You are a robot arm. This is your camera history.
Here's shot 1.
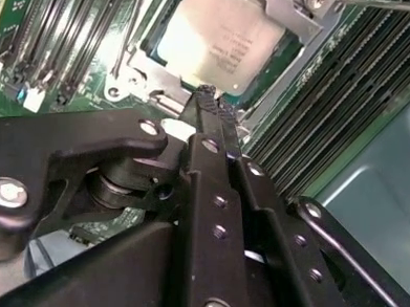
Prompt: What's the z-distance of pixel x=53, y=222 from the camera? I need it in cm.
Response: Pixel x=53, y=222 sits about 9.6 cm away.

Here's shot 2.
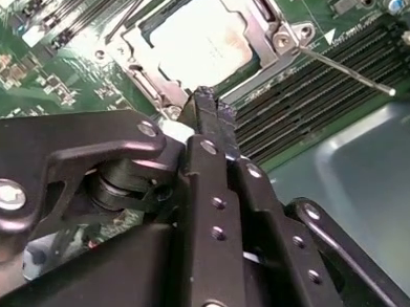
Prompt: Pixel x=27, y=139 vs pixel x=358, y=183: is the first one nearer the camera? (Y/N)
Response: Y.

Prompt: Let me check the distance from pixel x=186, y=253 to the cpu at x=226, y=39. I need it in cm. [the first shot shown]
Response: approx 12.1 cm

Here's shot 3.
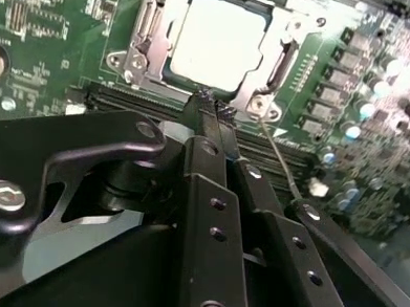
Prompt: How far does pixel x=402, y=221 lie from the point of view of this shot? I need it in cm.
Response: 27.8 cm or so.

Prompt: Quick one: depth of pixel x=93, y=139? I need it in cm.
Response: Close to 9.5 cm.

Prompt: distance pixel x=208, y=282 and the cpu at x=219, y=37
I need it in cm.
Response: I'd say 16.1 cm.

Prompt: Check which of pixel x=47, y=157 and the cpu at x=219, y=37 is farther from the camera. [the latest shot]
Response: I'd go with the cpu at x=219, y=37.

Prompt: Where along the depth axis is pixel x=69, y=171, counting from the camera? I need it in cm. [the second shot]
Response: Depth: 9.0 cm.

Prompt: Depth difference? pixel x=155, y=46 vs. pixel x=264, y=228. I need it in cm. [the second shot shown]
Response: Pixel x=155, y=46 is farther by 11.4 cm.

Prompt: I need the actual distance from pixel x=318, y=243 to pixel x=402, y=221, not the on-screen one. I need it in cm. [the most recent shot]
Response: It's about 19.6 cm.

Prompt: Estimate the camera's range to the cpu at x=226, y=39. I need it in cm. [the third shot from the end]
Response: The depth is 17.4 cm.

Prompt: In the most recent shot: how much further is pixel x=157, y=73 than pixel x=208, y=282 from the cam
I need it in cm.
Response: That's about 15.0 cm.

